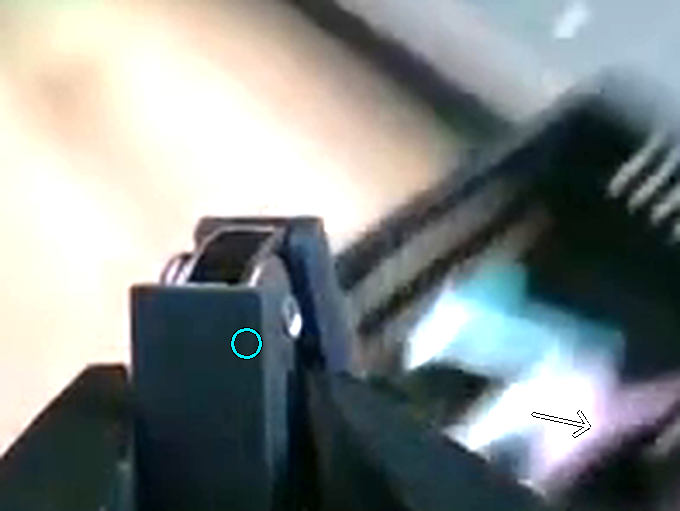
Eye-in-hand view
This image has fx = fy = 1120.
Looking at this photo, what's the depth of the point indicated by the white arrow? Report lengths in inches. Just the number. 11.0
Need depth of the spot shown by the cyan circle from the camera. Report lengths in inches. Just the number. 3.4
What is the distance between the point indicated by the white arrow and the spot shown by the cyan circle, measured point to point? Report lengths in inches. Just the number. 8.1
